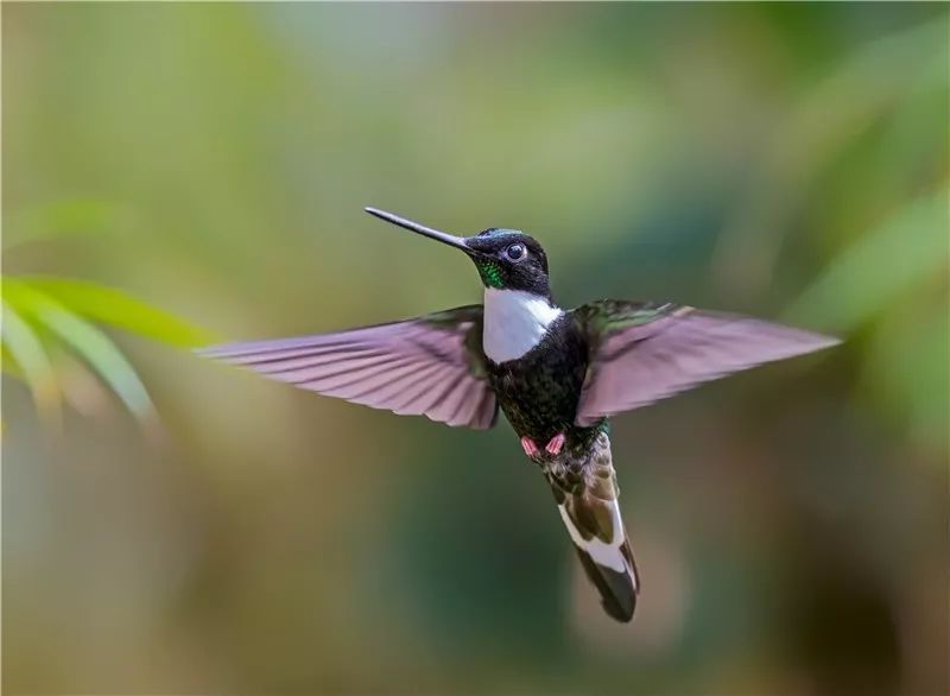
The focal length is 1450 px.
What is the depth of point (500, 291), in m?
0.345
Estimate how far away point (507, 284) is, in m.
0.345
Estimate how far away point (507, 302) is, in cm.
34.7
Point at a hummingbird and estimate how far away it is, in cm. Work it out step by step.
Pixel: (532, 379)
Endpoints: (200, 350), (836, 341)
Size in the image = √((836 − 200)² + (350 − 341)²) = 636 px
True size ≈ 16.0 cm
Distance from the camera = focal length × true size ÷ size in the image = 1450 × 16.0 ÷ 636 = 36.5 cm
